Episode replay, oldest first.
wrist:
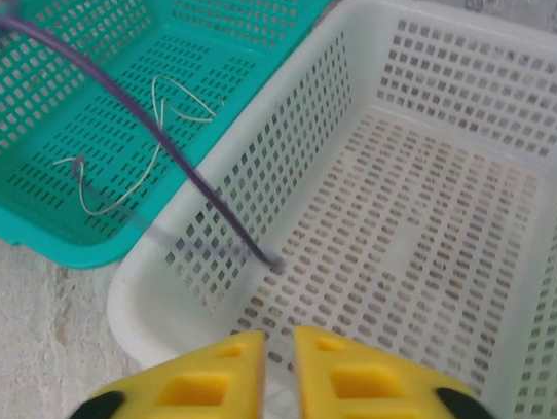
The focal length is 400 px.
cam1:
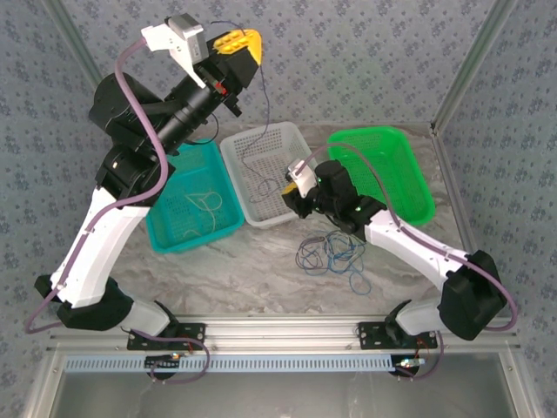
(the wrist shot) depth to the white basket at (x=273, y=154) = 0.304 metres
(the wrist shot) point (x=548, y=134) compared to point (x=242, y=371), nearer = point (x=242, y=371)
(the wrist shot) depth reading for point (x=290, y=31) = 0.321 metres
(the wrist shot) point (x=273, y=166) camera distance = 0.308 metres
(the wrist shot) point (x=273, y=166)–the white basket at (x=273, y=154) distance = 0.010 metres
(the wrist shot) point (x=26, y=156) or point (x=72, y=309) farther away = point (x=26, y=156)
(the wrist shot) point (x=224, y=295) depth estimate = 0.297 metres
